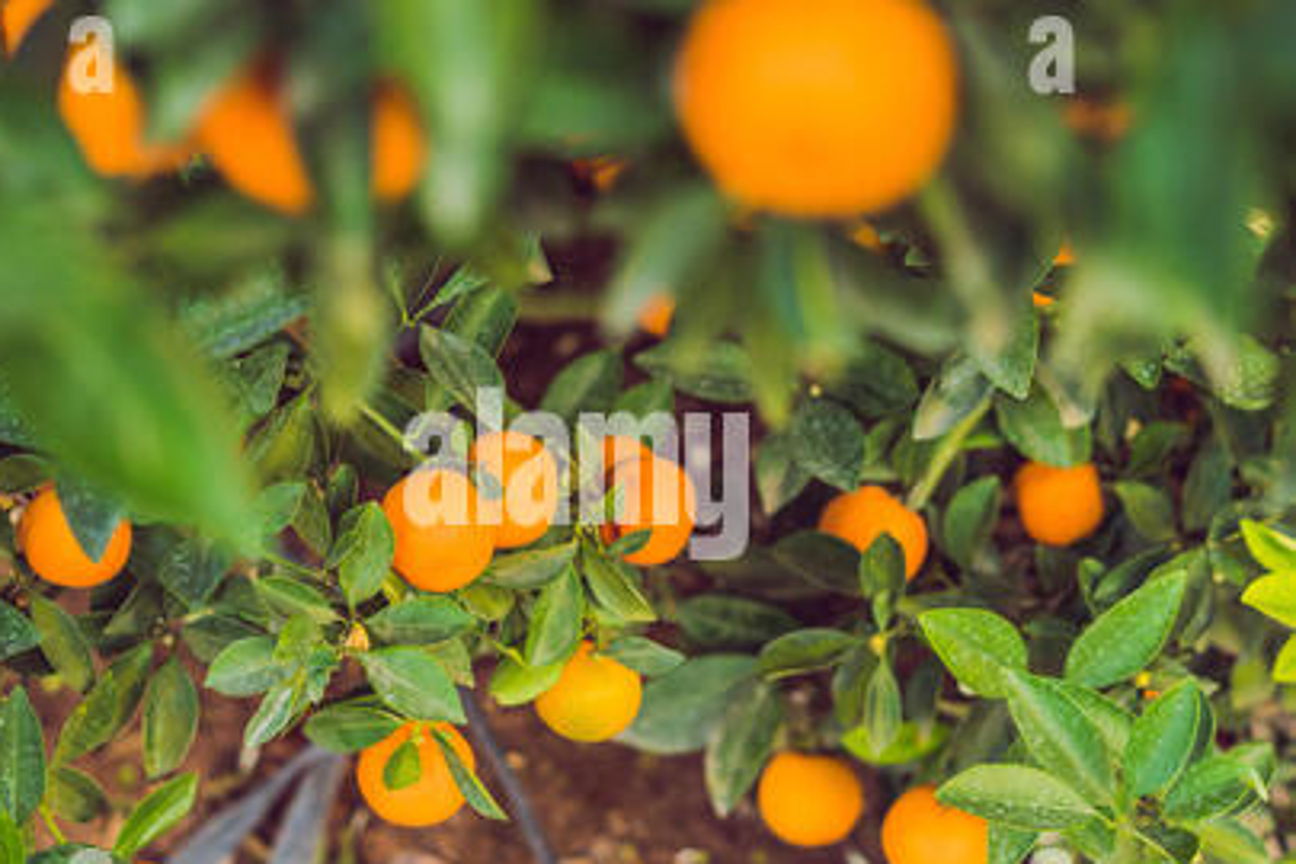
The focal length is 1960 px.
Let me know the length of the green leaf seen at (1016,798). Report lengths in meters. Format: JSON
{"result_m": 0.059}
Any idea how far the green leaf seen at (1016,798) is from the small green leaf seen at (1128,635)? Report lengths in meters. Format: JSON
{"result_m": 0.085}
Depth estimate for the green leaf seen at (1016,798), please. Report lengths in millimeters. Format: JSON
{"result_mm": 755}
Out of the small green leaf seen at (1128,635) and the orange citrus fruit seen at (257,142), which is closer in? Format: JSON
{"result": "orange citrus fruit"}
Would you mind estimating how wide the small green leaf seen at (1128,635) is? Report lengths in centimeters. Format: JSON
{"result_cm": 2.6}
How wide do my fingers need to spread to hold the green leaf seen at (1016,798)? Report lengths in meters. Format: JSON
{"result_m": 0.024}
